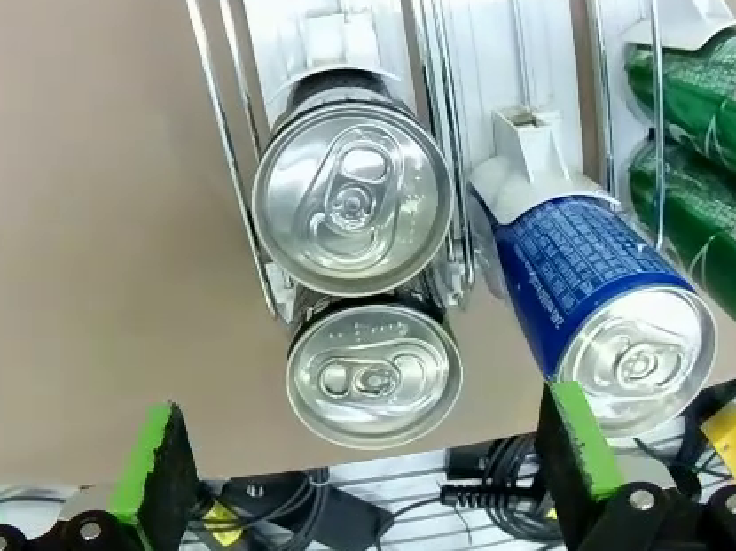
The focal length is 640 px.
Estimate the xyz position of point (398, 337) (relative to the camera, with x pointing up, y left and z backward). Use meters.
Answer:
(-0.017, -0.009, -0.180)

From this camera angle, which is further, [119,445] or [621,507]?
[119,445]

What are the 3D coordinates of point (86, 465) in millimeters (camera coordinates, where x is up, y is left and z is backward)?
(-120, 172, -360)

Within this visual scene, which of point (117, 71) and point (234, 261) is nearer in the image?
point (117, 71)

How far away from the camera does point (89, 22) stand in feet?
0.820

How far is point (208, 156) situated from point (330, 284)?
0.453 feet

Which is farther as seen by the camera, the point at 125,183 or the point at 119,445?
the point at 119,445

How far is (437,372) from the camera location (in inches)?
7.28

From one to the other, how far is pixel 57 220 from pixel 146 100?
7.8 centimetres

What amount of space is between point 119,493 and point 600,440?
90 millimetres

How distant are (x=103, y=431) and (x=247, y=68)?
225 mm

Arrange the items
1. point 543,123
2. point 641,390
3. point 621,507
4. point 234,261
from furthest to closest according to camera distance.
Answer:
point 234,261 → point 543,123 → point 641,390 → point 621,507

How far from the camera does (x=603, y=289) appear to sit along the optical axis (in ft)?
0.543

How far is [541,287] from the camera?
7.49 inches

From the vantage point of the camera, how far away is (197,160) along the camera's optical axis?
0.281 meters

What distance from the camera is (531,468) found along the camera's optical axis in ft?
1.804

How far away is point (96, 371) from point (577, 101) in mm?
282

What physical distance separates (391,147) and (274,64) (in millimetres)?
121

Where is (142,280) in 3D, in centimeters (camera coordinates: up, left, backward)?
(-0.3, 11.2, -30.6)

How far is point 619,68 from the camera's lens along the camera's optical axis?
0.862 ft

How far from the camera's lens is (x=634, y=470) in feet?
0.346

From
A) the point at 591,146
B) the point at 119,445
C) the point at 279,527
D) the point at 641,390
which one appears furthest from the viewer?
the point at 279,527

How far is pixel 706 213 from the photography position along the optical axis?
0.216 metres
